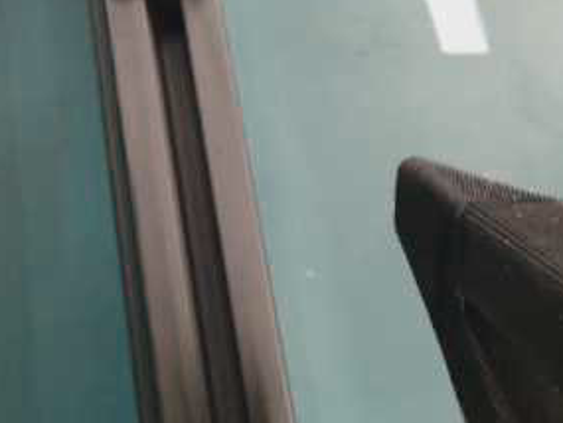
Query: what depth is the spot at (x=453, y=226) at
(in mm) No need to be exact. Format: JSON
Result: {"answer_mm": 141}
Query: What is the distance between the spot at (x=522, y=289) and the spot at (x=153, y=319), measured point to point (mm)? No need to be exact. Format: JSON
Result: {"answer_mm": 75}
Query: Identify whichever of the spot at (x=522, y=289) and the spot at (x=336, y=297) lies farther from the camera. Format: JSON
Result: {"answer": "spot at (x=336, y=297)"}
Query: So is the spot at (x=520, y=386) further from the camera than 300 mm, would you say? Format: JSON
Result: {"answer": false}
Query: depth of the spot at (x=83, y=99)
(in mm) No need to be exact. Format: JSON
Result: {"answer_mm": 233}
Query: How far is it from the spot at (x=453, y=226) over to the spot at (x=83, y=99) (mm)? No need to be exact. Format: JSON
Result: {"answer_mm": 109}
Query: From the camera, how far is the spot at (x=151, y=141) (mm)? No need to be exact. Format: JSON
Result: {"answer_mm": 194}
